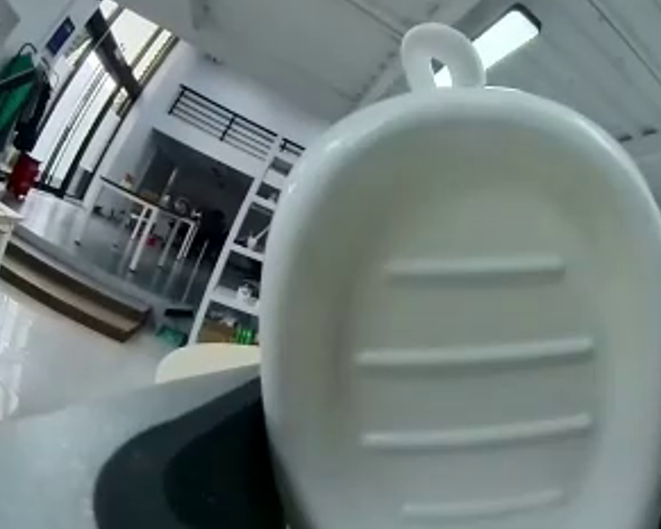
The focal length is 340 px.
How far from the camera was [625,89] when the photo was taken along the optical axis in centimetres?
149.7

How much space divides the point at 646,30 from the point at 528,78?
952 millimetres

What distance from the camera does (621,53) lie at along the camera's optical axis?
126.7cm

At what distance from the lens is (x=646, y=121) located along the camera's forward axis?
163.3 cm

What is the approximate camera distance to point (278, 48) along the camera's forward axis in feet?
10.26

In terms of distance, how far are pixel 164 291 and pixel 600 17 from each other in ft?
13.99

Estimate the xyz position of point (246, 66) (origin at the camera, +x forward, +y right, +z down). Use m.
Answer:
(3.262, -0.962, -1.912)

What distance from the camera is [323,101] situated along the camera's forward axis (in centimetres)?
346.9

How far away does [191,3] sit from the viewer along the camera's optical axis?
2.65 metres

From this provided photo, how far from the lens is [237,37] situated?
3186mm

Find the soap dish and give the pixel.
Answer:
[473,391]

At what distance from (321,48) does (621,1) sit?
2.48 m

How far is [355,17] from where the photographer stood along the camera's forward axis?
2196 mm

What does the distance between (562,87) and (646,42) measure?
75.1 cm

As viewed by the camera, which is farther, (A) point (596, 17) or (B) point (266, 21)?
(B) point (266, 21)

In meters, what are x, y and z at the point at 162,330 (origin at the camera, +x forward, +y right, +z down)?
(3.211, -1.497, 0.599)

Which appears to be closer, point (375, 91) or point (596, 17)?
point (596, 17)
